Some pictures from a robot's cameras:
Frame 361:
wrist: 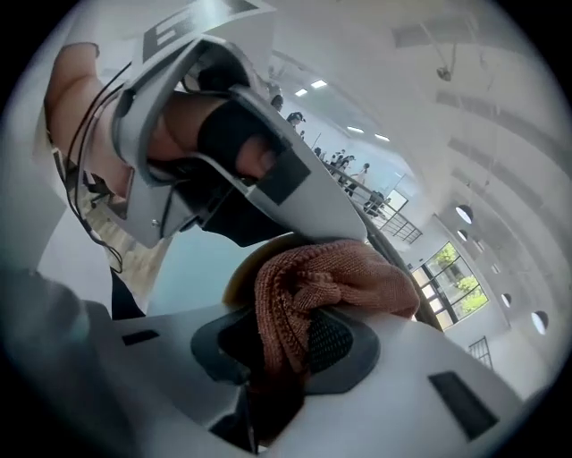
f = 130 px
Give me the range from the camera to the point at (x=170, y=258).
roughly 385 millimeters

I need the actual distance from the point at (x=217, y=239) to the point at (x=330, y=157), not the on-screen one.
roughly 6624 millimeters

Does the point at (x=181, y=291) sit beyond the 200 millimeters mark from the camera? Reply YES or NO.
YES

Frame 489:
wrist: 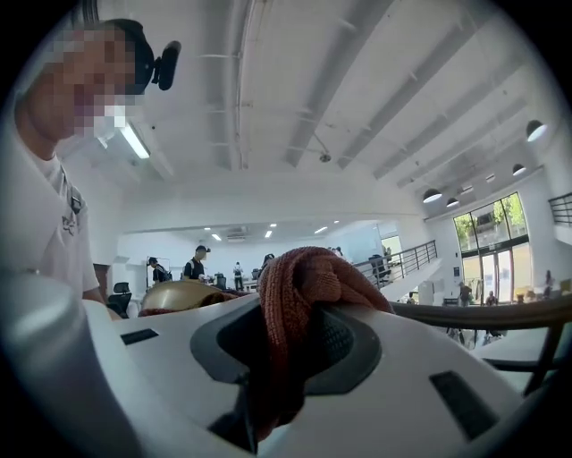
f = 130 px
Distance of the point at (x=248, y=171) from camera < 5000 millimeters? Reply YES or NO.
YES

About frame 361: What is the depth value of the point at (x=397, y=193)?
roughly 4298 millimeters

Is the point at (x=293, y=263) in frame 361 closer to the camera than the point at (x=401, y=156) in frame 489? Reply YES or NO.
YES

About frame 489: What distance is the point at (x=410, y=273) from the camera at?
roughly 3620 millimeters

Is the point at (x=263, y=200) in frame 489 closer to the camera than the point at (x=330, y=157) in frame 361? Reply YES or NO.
YES

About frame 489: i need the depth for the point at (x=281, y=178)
roughly 2976 millimeters

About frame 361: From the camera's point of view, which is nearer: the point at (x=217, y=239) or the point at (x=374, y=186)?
the point at (x=217, y=239)

